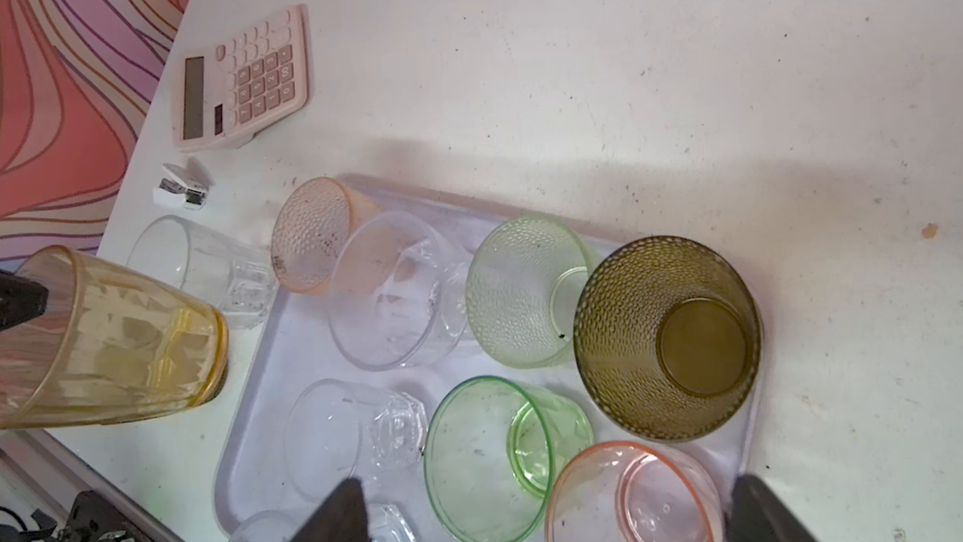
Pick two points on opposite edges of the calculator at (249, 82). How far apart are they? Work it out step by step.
True span ≈ 15.6 cm
Opposite edges: (172, 117), (308, 56)
Span in the image = √((308 − 172)² + (117 − 56)²) = 149 px
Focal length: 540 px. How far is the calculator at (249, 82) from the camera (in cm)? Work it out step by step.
Distance = focal length × true span ÷ span in the image = 540 × 15.6 ÷ 149 = 56.5 cm
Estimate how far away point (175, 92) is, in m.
0.56
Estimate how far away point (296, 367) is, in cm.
43.8
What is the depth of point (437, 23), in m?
0.47
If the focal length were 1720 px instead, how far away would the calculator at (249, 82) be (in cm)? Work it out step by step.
Distance = focal length × true span ÷ span in the image = 1720 × 15.6 ÷ 149 = 180.1 cm
